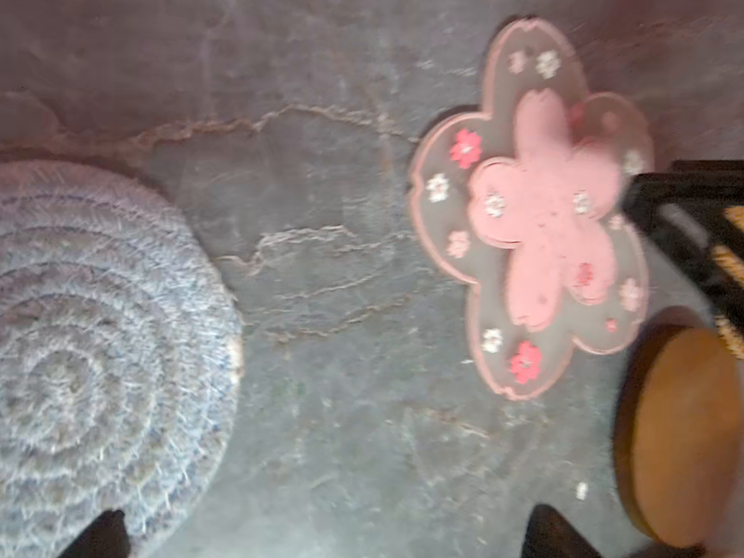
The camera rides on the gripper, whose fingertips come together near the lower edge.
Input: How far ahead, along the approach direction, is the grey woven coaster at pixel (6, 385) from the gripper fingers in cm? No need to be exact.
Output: 4 centimetres
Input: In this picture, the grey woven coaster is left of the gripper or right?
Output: left
